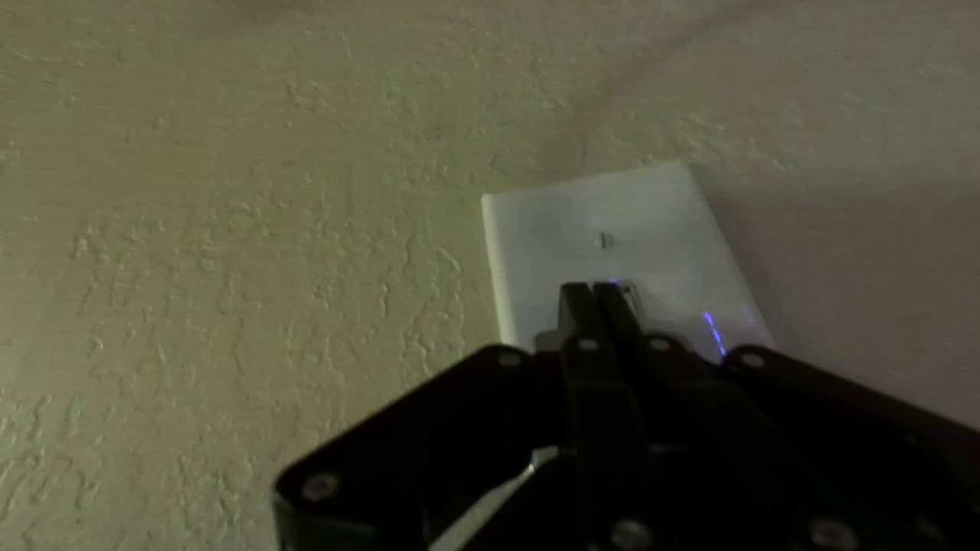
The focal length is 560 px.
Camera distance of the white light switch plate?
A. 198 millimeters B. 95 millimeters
A
